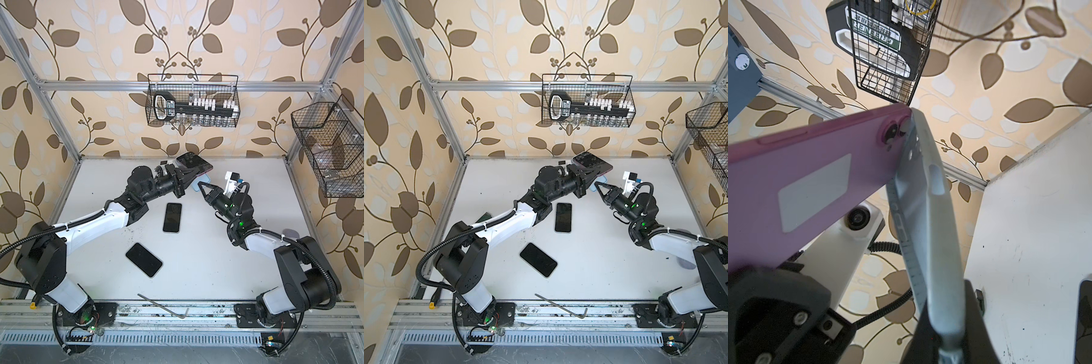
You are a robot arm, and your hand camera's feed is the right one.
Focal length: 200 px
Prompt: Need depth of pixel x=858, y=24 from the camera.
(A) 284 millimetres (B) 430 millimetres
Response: (A)

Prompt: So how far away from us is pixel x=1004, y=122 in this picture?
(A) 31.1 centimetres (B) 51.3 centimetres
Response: (B)

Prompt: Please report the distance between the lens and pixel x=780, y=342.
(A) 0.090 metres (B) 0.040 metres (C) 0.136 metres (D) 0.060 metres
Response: (C)

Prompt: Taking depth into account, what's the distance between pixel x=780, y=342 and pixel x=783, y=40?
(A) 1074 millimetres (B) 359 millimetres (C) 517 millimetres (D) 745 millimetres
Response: (D)

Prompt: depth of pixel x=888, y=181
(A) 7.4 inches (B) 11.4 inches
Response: (A)

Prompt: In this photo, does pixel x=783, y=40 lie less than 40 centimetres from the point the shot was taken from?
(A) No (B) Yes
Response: (A)

